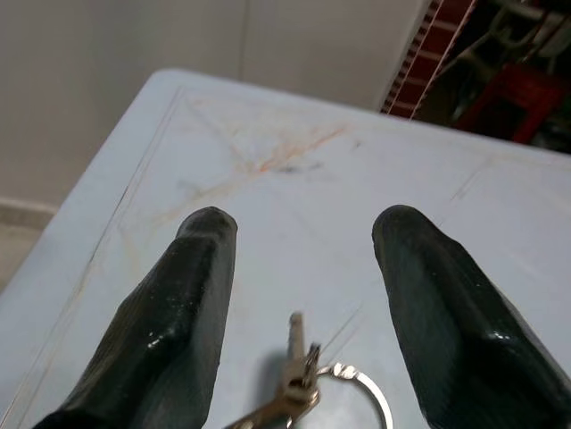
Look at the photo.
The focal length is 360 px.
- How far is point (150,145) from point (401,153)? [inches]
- About 7.8 in.
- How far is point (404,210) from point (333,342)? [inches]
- About 3.5 in.
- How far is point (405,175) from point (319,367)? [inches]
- About 7.0 in.
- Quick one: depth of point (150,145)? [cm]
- Depth: 23.7 cm.
